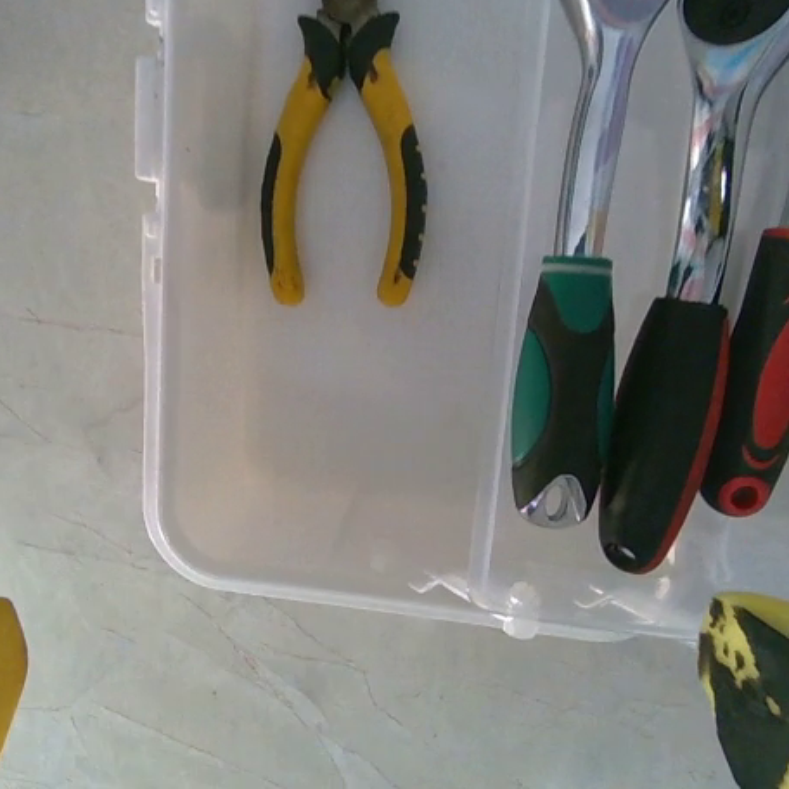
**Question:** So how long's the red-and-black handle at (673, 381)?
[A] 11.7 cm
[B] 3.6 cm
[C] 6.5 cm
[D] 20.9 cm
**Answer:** [C] 6.5 cm

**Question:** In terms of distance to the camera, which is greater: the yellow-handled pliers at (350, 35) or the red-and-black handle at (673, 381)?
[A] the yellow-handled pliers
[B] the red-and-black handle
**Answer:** [A] the yellow-handled pliers

